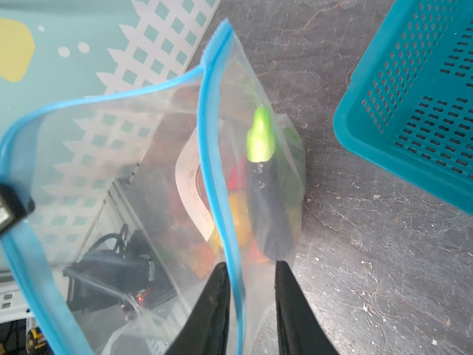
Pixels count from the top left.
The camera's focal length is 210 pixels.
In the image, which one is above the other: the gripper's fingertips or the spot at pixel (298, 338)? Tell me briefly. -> In the image, the gripper's fingertips are above the spot at pixel (298, 338).
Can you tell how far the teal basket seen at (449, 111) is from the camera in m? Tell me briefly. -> Roughly 0.253 metres from the viewpoint.
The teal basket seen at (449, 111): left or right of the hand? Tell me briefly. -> The teal basket seen at (449, 111)? right.
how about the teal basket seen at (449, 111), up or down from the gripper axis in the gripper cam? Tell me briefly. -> Up, in its own frame.
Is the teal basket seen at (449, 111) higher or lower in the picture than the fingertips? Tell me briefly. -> In the picture, the teal basket seen at (449, 111) appears higher than the fingertips.
